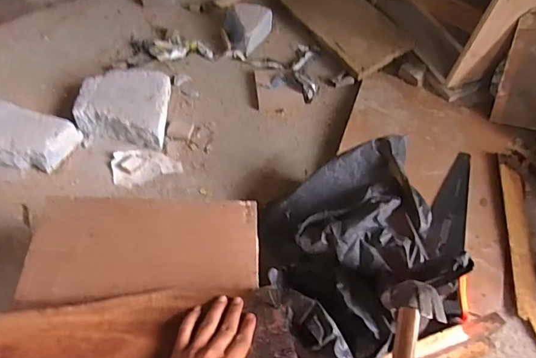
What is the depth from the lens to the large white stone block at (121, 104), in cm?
99.6
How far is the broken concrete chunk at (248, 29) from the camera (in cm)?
117.0
